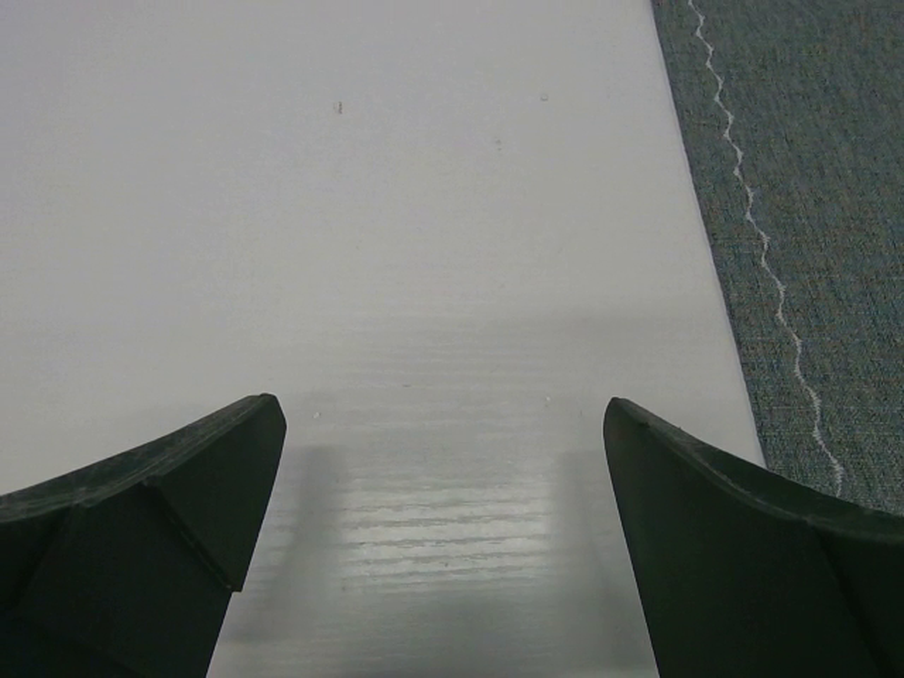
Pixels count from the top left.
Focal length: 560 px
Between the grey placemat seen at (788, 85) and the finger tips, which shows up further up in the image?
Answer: The grey placemat seen at (788, 85)
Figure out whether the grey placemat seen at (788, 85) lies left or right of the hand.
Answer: Right
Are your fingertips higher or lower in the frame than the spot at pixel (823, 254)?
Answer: Lower
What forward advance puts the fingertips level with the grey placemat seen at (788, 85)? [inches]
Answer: Approximately 6.8 in
